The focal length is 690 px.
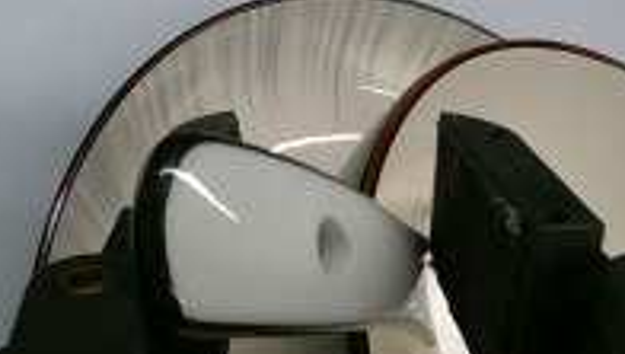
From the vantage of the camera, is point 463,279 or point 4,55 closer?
point 463,279

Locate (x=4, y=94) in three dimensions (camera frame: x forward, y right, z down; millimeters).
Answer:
(161, -72, -19)

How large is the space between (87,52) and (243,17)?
0.044m

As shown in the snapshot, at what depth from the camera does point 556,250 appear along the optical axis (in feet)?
0.245

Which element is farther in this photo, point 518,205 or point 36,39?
point 36,39

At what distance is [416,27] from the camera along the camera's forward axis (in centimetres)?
19.0

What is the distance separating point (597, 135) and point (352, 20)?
2.73 inches

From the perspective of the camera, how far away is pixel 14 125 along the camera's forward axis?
0.159m

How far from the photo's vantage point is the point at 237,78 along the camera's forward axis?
167 millimetres

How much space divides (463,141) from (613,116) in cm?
6.7

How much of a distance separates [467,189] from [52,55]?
0.400ft

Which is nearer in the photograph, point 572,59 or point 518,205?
point 518,205

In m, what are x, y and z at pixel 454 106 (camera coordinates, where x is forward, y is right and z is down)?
(0.126, 0.026, -0.013)

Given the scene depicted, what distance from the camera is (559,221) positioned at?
0.249 ft

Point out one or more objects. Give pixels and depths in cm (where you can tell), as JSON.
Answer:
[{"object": "matching plate", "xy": [288, 62], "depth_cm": 17.6}, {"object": "white ceramic spoon", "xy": [272, 247]}]

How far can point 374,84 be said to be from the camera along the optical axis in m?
0.194

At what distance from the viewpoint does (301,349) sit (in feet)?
0.305

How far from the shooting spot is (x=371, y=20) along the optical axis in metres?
0.185
